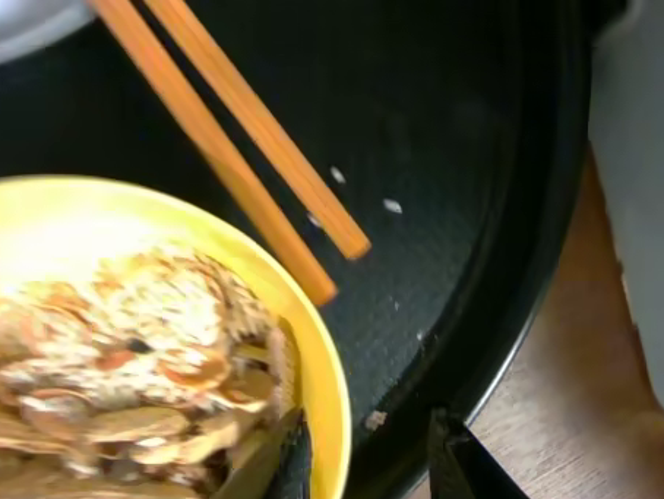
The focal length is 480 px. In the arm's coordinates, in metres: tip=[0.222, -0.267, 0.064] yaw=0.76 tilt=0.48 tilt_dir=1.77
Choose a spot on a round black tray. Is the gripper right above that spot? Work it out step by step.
Round black tray: at (423, 92)
Spot straight below the gripper: (341, 391)
Gap right in the picture ~ 0.038 m
Gap up in the picture ~ 0.092 m
Picture right, in the arm's axes = (cos(yaw), sin(yaw)) = (cos(0.76), sin(0.76)) = (0.725, 0.689)
Picture up, in the arm's axes = (-sin(yaw), cos(yaw)) = (-0.689, 0.725)
Move = gap right * picture right + gap up * picture up = 0.038 * (0.725, 0.689) + 0.092 * (-0.689, 0.725) = (-0.036, 0.093) m
Target = tip + move = (0.222, -0.267) + (-0.036, 0.093) = (0.186, -0.174) m
Length of the move = sqrt((-0.036)**2 + 0.093**2) = 0.100 m
Lined up (within 0.02 m)? 0.100 >= 0.02, so no
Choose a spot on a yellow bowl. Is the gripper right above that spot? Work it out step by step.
Yellow bowl: at (0, 233)
Spot straight below the gripper: (341, 391)
Gap right in the picture ~ -0.080 m
Gap up in the picture ~ 0.040 m
Picture right, in the arm's axes = (cos(yaw), sin(yaw)) = (cos(0.76), sin(0.76)) = (0.725, 0.689)
Picture up, in the arm's axes = (-sin(yaw), cos(yaw)) = (-0.689, 0.725)
Move = gap right * picture right + gap up * picture up = -0.080 * (0.725, 0.689) + 0.040 * (-0.689, 0.725) = (-0.086, -0.026) m
Target = tip + move = (0.222, -0.267) + (-0.086, -0.026) = (0.136, -0.293) m
Length of the move = sqrt((-0.086)**2 + (-0.026)**2) = 0.090 m
Lined up (within 0.02 m)? 0.090 >= 0.02, so no
